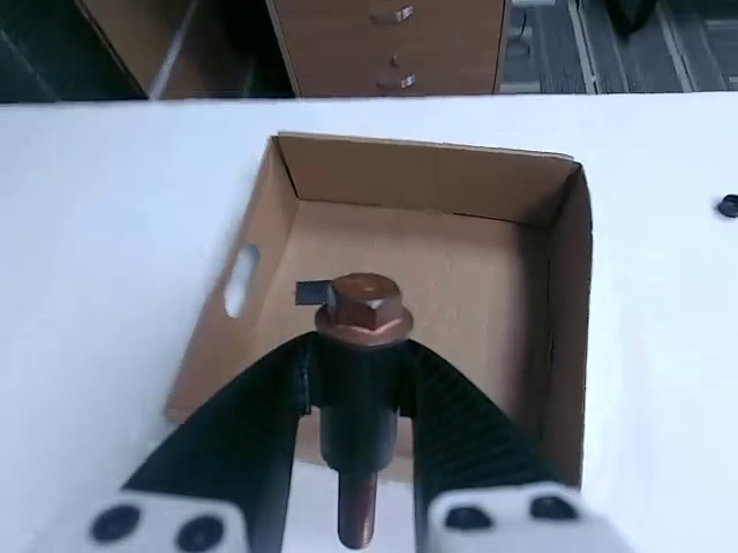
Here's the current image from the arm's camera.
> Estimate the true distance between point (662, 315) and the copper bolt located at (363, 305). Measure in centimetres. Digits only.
28.0
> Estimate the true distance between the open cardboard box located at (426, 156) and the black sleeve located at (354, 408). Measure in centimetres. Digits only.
23.7
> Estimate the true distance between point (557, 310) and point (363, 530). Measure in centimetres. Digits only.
20.7
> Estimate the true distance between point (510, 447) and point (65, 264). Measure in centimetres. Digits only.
39.8
